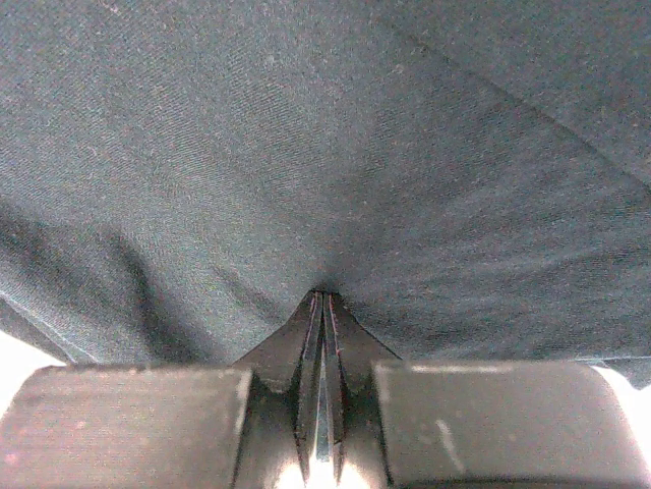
**Question:** Range to the puckered black cloth at column 326, row 153, in inches?
**Answer:** 3.7 inches

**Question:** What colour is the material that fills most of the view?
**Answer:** It is a dark grey, close to black.

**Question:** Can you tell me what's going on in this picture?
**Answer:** A close-up view looks down on a piece of dark fabric with soft folds and a faint line running across its upper right. At the bottom, a gripper's two jaws come together with their narrow tips against the cloth. Bright white areas show at the lower left and right corners.

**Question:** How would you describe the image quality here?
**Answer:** Grainy, with overexposed lower corners.

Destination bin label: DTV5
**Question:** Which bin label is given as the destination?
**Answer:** DTV5

